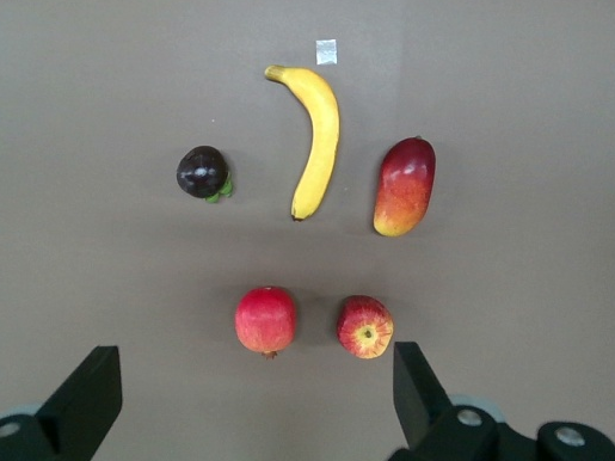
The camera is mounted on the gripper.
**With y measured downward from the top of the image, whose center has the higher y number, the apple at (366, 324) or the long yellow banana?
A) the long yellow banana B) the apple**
B) the apple

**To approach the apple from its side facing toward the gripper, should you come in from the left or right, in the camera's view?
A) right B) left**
B) left

